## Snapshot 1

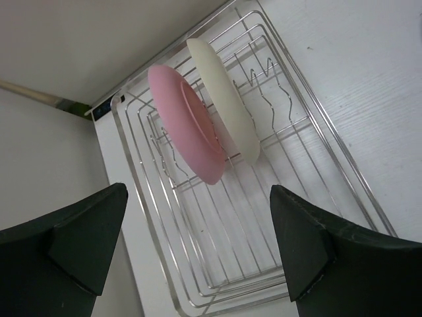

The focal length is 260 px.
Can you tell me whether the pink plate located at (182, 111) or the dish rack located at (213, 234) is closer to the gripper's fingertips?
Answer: The pink plate
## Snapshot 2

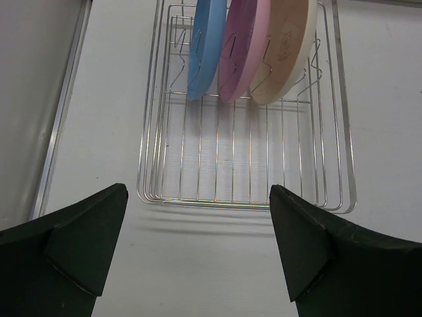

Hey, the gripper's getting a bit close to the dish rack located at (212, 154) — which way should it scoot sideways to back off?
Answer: Left
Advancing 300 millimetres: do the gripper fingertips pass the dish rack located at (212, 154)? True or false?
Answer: True
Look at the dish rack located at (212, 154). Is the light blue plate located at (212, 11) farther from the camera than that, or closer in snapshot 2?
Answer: Closer
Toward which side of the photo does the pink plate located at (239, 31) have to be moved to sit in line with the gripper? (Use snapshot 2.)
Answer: Left
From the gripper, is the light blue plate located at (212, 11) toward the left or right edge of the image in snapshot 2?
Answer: Right
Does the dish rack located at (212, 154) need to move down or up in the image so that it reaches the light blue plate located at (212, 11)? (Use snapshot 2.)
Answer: Up
